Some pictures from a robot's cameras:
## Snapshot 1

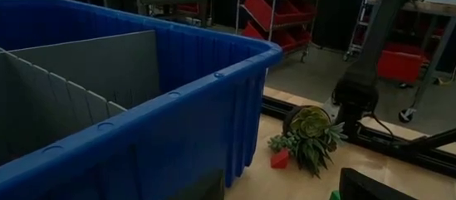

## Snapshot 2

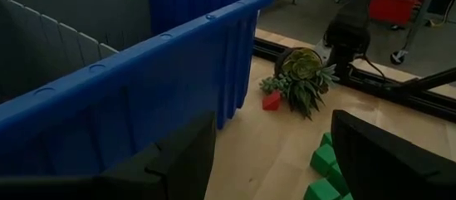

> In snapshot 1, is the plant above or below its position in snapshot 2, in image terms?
Below.
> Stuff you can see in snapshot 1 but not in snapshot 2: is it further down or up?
Up.
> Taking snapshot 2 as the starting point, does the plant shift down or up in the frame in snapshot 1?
Down.
